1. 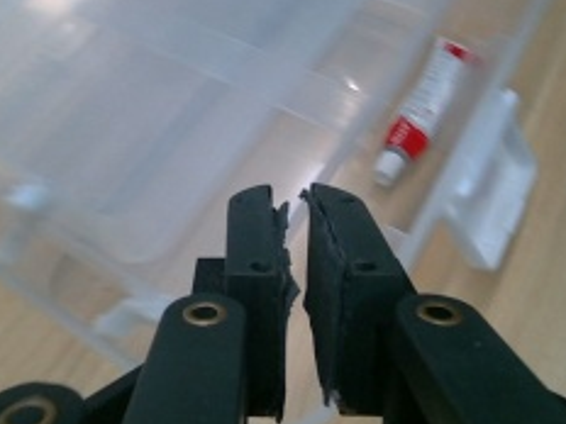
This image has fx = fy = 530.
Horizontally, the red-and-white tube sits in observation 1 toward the right.
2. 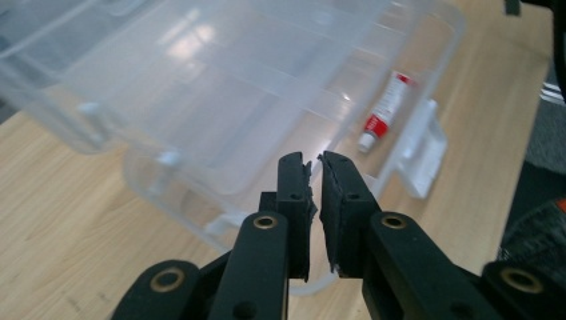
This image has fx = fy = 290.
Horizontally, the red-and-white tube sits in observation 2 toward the right.
